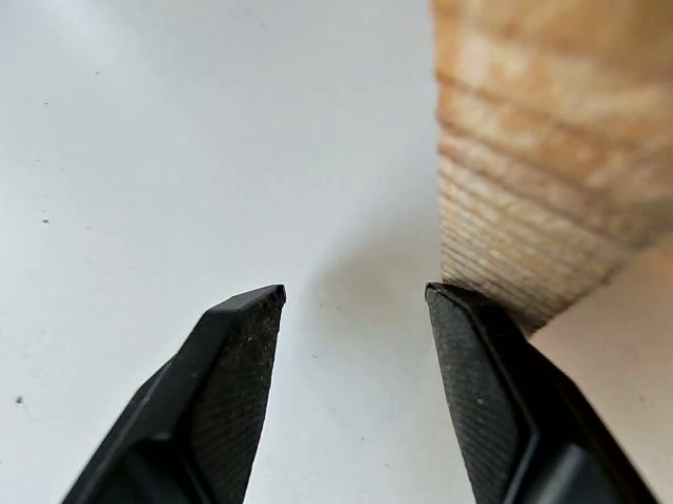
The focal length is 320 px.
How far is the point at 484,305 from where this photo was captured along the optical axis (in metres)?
0.072

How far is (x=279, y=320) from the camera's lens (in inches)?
3.65

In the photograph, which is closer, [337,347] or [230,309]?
[230,309]

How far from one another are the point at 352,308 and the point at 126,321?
8.5 cm

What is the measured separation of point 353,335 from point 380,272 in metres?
0.025

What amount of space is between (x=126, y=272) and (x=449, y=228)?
12.4 centimetres

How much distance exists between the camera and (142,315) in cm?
11.9

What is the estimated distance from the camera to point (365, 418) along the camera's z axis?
0.319 ft

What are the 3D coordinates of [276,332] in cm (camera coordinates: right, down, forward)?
(-2.0, 1.8, 9.1)

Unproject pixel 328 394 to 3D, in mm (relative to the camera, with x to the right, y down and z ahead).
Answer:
(-5, 39, 101)

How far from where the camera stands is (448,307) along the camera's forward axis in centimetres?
7.8

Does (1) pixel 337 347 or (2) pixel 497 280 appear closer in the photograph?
(2) pixel 497 280

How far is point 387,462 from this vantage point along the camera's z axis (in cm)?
9.2

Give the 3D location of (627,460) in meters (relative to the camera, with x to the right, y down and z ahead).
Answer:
(0.047, 0.031, 0.052)

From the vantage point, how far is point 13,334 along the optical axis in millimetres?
120

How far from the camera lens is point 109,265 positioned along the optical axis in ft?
0.425

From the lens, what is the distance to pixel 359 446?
9.5cm

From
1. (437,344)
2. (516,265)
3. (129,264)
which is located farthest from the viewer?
(129,264)

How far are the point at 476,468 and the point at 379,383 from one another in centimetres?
3.9

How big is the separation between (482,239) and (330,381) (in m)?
0.065

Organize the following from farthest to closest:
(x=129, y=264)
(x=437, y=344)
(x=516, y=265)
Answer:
1. (x=129, y=264)
2. (x=437, y=344)
3. (x=516, y=265)

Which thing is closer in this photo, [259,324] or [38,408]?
[259,324]
